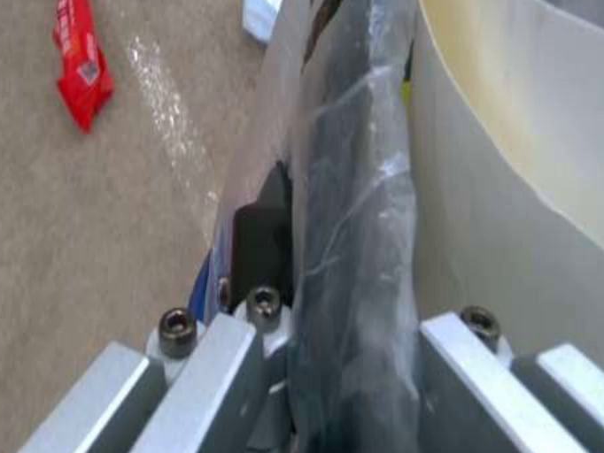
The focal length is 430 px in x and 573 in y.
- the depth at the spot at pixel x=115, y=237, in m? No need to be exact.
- 0.45 meters
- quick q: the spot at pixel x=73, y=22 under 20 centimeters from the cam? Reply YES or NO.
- NO
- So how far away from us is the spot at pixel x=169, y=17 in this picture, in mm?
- 558 millimeters
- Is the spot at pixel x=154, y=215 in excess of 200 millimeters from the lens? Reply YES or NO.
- YES
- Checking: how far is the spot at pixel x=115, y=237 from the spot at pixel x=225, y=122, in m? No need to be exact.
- 0.17 meters
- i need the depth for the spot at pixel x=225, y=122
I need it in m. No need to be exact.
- 0.53 meters
